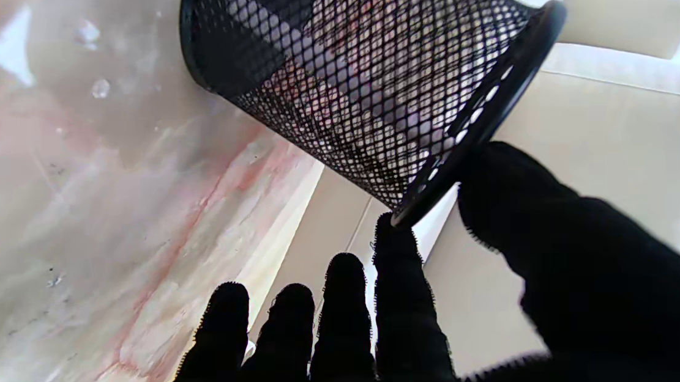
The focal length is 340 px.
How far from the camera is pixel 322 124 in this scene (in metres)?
0.114

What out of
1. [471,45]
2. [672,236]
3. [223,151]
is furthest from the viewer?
[672,236]

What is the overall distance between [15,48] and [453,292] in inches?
13.77

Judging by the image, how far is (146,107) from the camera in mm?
120

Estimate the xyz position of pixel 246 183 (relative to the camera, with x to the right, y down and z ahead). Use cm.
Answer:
(-6.8, -0.5, 24.5)

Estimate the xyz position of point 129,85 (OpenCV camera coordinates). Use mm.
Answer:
(-68, -34, 108)

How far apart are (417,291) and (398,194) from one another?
1.25 inches

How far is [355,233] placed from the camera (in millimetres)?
322

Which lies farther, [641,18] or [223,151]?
[641,18]

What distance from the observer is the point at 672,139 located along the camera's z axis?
32.9 cm

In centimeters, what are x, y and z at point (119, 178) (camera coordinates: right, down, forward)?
(-8.4, -0.5, 12.8)

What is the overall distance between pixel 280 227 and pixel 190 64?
0.850 feet

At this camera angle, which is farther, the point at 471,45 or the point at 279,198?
the point at 279,198

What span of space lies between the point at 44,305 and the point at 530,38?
19.2 centimetres

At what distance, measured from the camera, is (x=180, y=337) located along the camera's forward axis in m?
0.329

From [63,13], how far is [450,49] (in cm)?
9.7

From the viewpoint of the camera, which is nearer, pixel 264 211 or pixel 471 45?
pixel 471 45

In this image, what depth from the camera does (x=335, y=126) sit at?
112 millimetres

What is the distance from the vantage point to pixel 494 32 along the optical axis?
0.090 metres

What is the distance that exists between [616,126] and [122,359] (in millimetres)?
490

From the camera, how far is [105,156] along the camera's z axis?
11.6cm

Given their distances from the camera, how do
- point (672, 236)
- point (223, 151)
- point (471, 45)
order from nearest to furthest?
1. point (471, 45)
2. point (223, 151)
3. point (672, 236)

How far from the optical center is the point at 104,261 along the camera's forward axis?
0.150 meters
